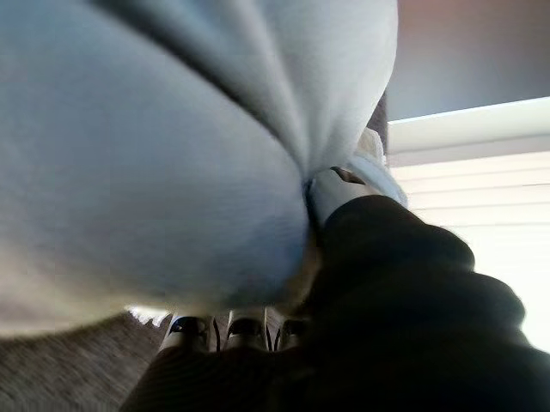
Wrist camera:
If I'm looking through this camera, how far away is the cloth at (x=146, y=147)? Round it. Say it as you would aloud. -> six centimetres
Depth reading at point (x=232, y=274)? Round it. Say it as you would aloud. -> eight centimetres
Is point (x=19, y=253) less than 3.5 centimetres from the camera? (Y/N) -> N
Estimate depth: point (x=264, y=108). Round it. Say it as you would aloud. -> eight centimetres
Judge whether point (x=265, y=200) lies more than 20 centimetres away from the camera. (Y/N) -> N
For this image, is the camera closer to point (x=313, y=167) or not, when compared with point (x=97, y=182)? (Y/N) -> N
